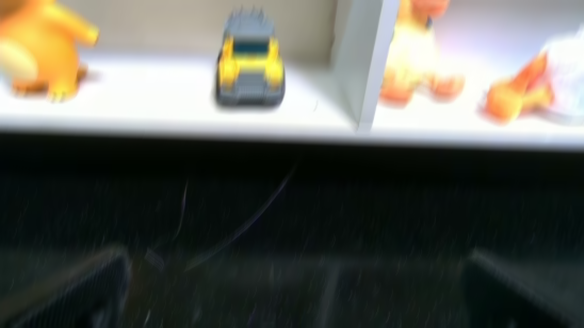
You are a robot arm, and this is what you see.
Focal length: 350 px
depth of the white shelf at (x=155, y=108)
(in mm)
305
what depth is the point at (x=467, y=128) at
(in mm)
312
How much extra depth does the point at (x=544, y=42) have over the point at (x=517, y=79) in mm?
87
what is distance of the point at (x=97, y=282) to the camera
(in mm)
80
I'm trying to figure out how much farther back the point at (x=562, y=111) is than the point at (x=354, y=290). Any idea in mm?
49
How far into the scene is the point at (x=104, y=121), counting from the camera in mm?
279
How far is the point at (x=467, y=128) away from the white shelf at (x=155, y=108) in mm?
278
